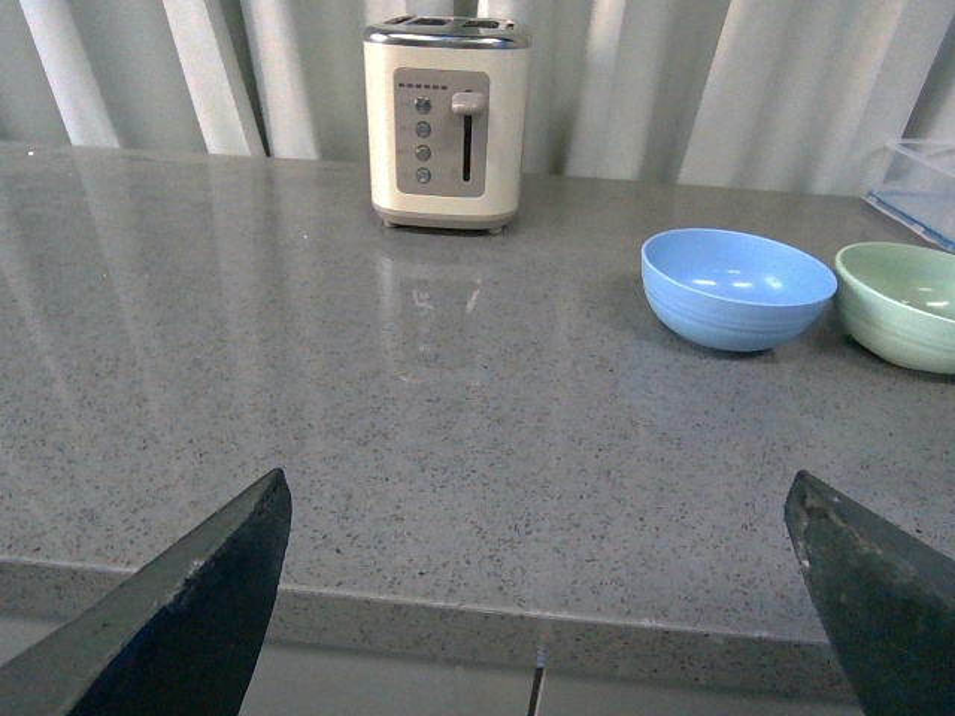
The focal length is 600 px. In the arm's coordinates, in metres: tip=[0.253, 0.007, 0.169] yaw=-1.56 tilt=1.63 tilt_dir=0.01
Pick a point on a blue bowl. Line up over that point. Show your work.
Blue bowl: pixel (740, 272)
Where the gripper would land: below the picture
Gap right in the picture ≈ 0.207 m
Gap up in the picture ≈ 0.378 m
Picture right, in the arm's axes = (cos(yaw), sin(yaw)) = (cos(-1.56), sin(-1.56)) = (0.011, -1.000)
Picture up, in the arm's axes = (-sin(yaw), cos(yaw)) = (1.000, 0.011)
Move = gap right · picture right + gap up · picture up = 0.207 · (0.011, -1.000) + 0.378 · (1.000, 0.011) = (0.380, -0.203) m
Goal = tip + move = (0.253, 0.007) + (0.380, -0.203) = (0.633, -0.196) m
Distance to move = √(0.380² + (-0.203)²) = 0.431 m
Lined up before moving (within 0.02 m)? 0.431 ≥ 0.02, so no
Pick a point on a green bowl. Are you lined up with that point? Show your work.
Green bowl: pixel (881, 321)
Where the gripper would land: below the picture
Gap right in the picture ≈ 0.266 m
Gap up in the picture ≈ 0.285 m
Picture right, in the arm's axes = (cos(yaw), sin(yaw)) = (cos(-1.56), sin(-1.56)) = (0.011, -1.000)
Picture up, in the arm's axes = (-sin(yaw), cos(yaw)) = (1.000, 0.011)
Move = gap right · picture right + gap up · picture up = 0.266 · (0.011, -1.000) + 0.285 · (1.000, 0.011) = (0.288, -0.263) m
Goal = tip + move = (0.253, 0.007) + (0.288, -0.263) = (0.541, -0.256) m
Distance to move = √(0.288² + (-0.263)²) = 0.390 m
Lined up (within 0.02 m)? 0.390 ≥ 0.02, so no
